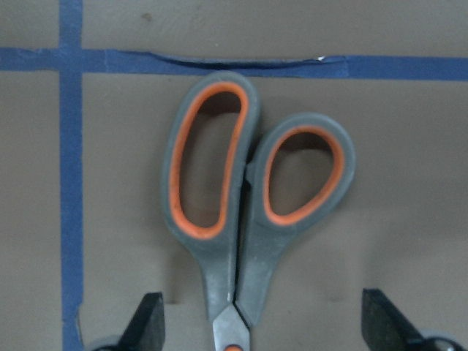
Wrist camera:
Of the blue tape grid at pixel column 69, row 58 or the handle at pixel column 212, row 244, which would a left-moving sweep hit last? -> the blue tape grid
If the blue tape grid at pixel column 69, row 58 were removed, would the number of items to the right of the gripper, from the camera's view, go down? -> no
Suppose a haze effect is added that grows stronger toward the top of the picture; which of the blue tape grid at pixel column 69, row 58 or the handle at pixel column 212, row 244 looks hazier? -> the blue tape grid
